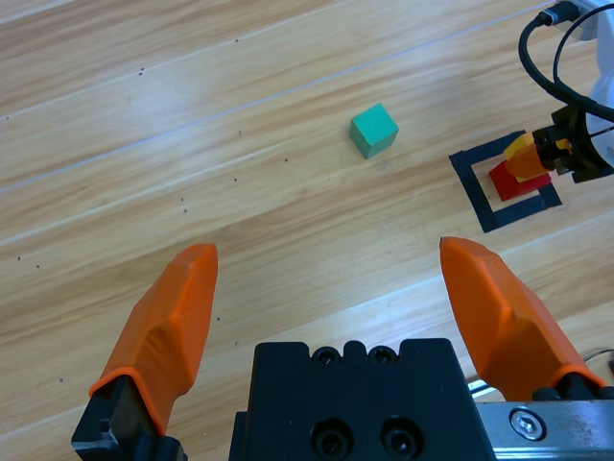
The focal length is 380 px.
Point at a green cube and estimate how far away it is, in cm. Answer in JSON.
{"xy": [373, 131], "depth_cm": 42.7}
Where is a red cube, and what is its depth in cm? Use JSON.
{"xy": [513, 183], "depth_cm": 41.3}
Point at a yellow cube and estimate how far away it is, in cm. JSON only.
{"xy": [515, 146], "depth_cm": 37.3}
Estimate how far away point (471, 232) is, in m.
0.440
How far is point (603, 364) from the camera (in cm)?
40.5
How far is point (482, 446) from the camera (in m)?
0.061
